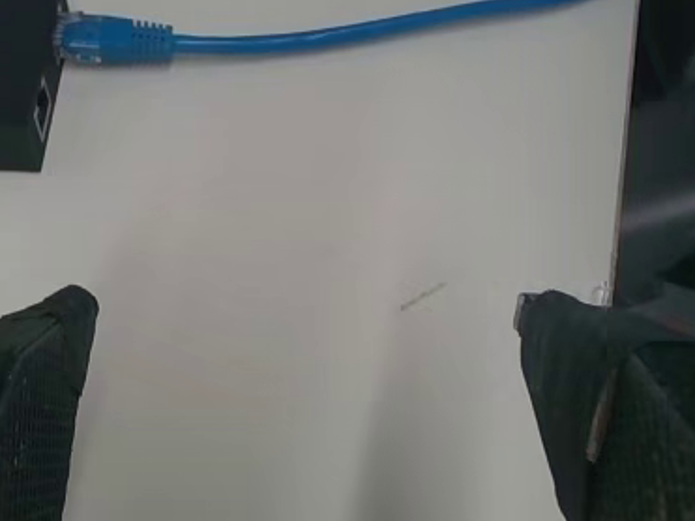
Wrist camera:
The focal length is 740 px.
Distance, the surface at (418, 330) to the surface at (354, 242)? [cm] Just the number.
2.6
So how far away from us is the surface at (684, 422) in this picture? [cm] Just the number.
6.9
From where this photo was taken, how far away is the surface at (418, 330)? [cm] Just the number.
17.1
How far are the surface at (684, 422) and the surface at (295, 261) from each other? [cm] Just the number.
11.5
